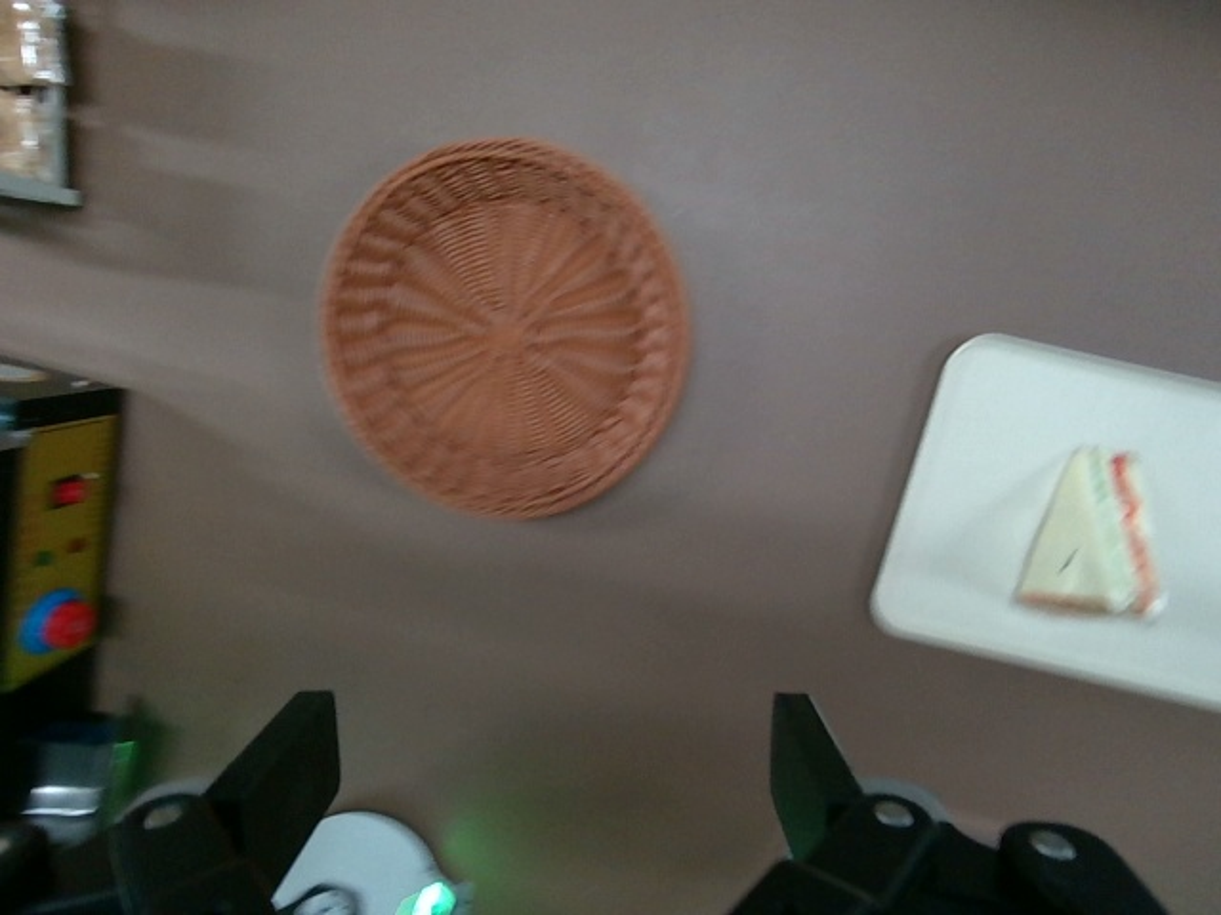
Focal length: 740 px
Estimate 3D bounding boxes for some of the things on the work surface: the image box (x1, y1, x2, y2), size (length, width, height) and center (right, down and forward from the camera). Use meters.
1. brown wicker basket: [322, 139, 689, 518], [0.283, 0.283, 0.054], [-0.083, -0.099, 0.605] m

